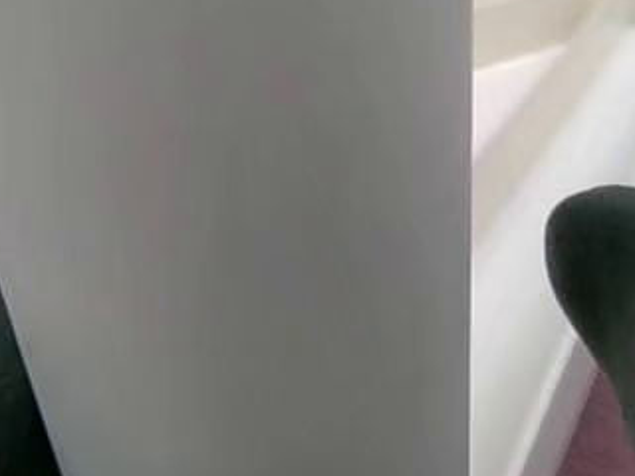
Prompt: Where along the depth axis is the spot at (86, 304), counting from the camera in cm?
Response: 5.9 centimeters

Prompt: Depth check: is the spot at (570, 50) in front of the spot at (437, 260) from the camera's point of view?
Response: nope

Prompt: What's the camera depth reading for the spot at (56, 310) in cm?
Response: 6.0 centimeters

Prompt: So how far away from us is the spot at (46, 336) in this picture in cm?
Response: 6.1 centimeters

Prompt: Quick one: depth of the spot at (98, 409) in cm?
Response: 6.2 centimeters

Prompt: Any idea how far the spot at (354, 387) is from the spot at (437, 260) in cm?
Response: 1.2 centimeters

